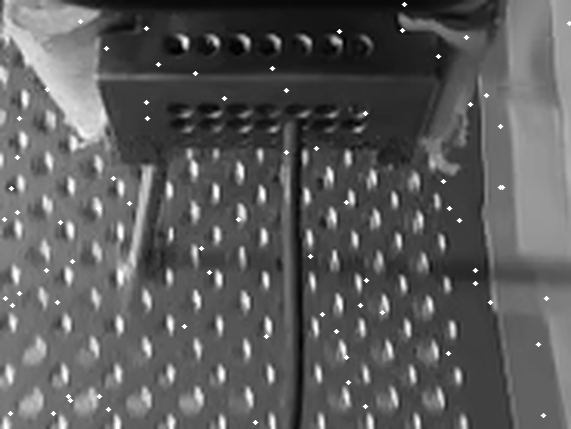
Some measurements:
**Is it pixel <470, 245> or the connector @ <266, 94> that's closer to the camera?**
The connector @ <266, 94>.

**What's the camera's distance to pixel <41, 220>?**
14.8 in.

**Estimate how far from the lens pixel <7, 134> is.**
15.2 in.

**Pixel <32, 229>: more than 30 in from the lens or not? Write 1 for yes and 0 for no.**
0

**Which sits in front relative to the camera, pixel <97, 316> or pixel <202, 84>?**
Pixel <202, 84>.

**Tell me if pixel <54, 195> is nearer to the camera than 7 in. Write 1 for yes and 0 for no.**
0

